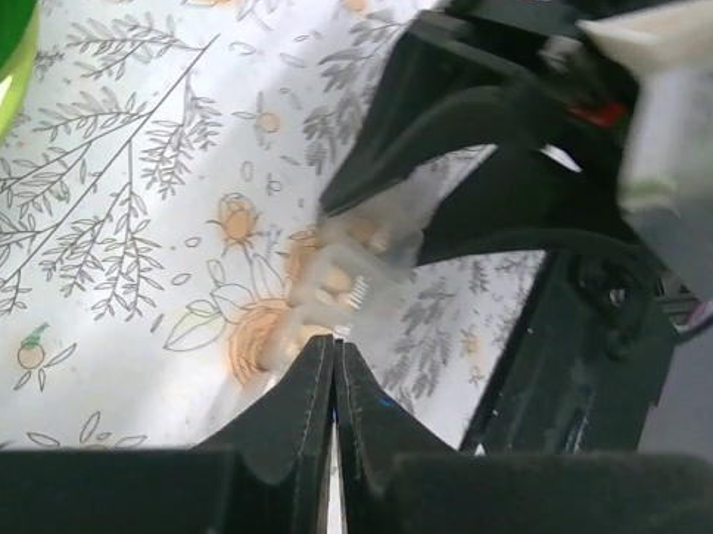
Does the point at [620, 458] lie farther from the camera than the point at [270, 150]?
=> No.
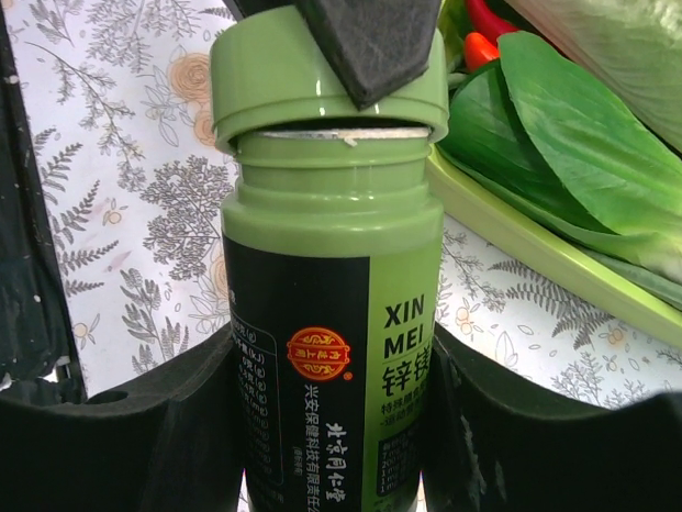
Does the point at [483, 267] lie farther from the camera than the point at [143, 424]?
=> Yes.
